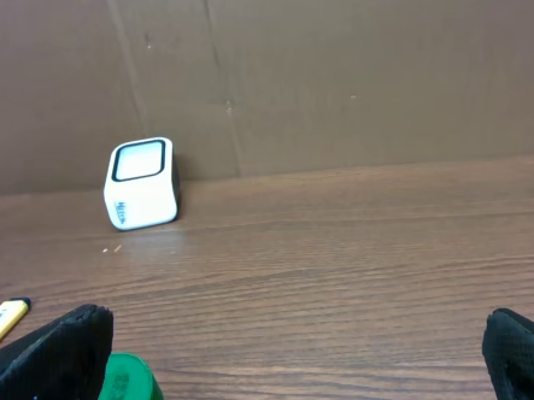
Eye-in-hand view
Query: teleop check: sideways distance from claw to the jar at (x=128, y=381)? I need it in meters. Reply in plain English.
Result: 0.092 m to the left, roughly.
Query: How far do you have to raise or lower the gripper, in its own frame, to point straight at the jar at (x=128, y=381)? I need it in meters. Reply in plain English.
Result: Go 0.112 m down.
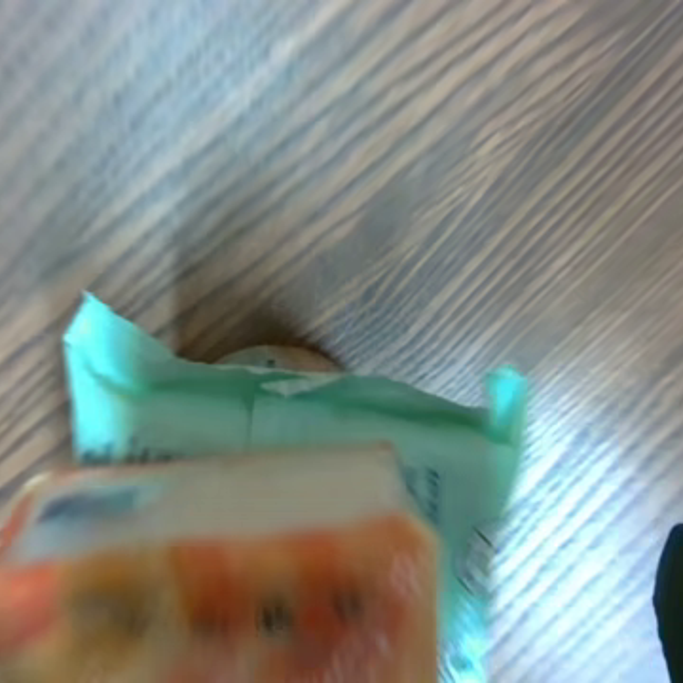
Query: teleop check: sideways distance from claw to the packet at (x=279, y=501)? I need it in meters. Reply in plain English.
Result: 0.004 m to the left, roughly.
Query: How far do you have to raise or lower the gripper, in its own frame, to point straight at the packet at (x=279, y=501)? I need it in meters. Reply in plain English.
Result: Go 0.018 m up.
